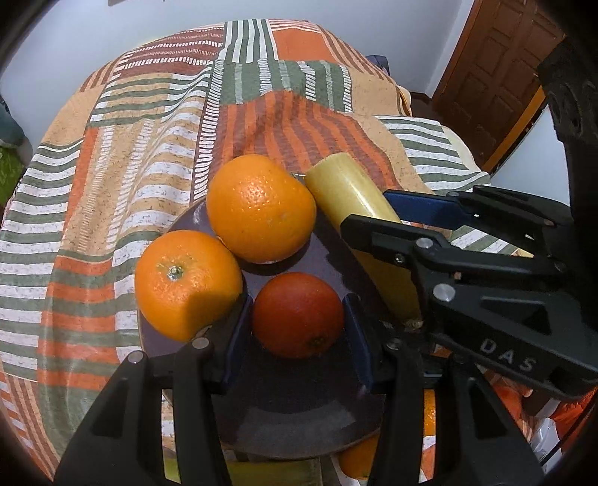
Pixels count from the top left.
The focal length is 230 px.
Seen from the camera, of pixel (274, 74) and pixel (203, 217) the further one is pixel (274, 74).
Measured from the camera, pixel (395, 300) is 120 mm away.
Between pixel (200, 173) and pixel (202, 240), the one lying at greater depth is pixel (200, 173).
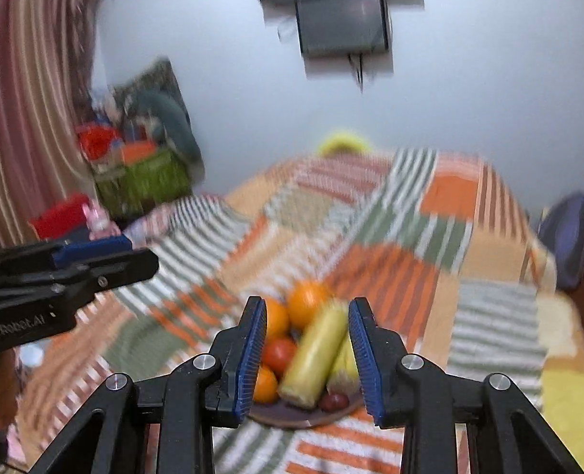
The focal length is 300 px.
Seen from the camera, of pixel (299, 67) and pixel (315, 335) the further one is pixel (299, 67).
Measured from the camera, pixel (356, 164) is 684 mm away.
Between pixel (216, 156) and pixel (326, 75), the one lying at greater depth is pixel (216, 156).
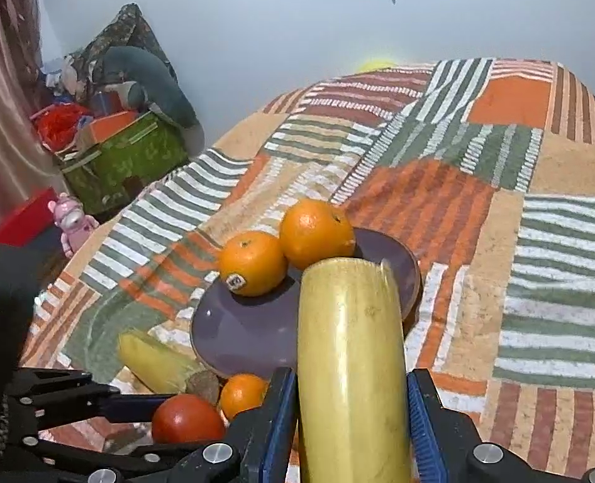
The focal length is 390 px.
Seen from the camera, of pixel (453, 352) and pixel (367, 57) the further one is pixel (367, 57).
Measured from the camera, pixel (433, 370) is 228 mm away.
Between pixel (131, 218) and pixel (211, 121), the one lying at greater depth is pixel (211, 121).
